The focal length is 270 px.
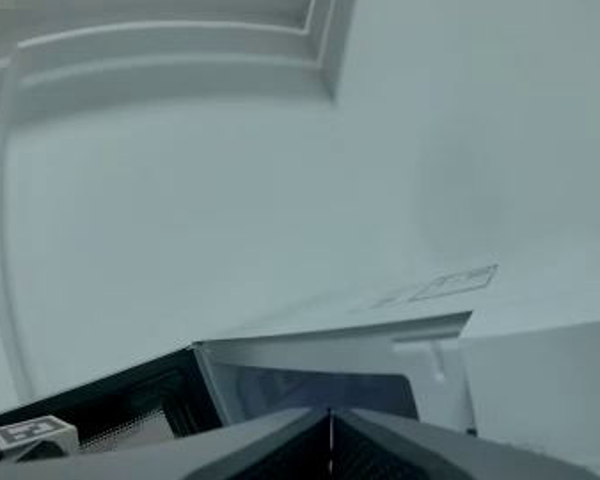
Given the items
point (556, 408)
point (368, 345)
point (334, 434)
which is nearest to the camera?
point (556, 408)

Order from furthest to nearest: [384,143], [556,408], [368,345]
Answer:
[384,143]
[368,345]
[556,408]

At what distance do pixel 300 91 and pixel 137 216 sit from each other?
0.622 metres

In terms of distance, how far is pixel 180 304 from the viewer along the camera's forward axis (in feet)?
1.742

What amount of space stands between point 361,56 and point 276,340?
0.826 m

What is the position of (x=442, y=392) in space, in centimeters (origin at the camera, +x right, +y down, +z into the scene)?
(6.7, 7.1, 10.4)

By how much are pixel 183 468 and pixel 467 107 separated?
64.7 cm

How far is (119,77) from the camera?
0.617 metres

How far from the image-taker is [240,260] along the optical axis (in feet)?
2.002

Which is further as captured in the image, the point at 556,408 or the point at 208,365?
the point at 208,365

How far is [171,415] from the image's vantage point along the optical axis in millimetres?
280

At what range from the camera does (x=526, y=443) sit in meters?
0.053

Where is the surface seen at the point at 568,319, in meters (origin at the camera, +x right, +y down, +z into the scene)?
(0.073, 0.019, 0.050)

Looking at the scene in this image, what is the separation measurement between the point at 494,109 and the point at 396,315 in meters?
0.523

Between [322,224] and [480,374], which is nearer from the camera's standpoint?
[480,374]

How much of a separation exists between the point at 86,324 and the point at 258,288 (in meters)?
0.368

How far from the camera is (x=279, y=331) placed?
192 millimetres

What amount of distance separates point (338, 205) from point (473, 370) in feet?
2.340

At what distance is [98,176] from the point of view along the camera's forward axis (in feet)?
1.759

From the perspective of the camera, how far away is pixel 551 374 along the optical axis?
50mm

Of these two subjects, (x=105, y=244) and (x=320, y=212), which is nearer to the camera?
(x=105, y=244)

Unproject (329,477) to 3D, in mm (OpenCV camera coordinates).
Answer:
(10, 101, 88)

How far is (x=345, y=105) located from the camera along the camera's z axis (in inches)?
32.15
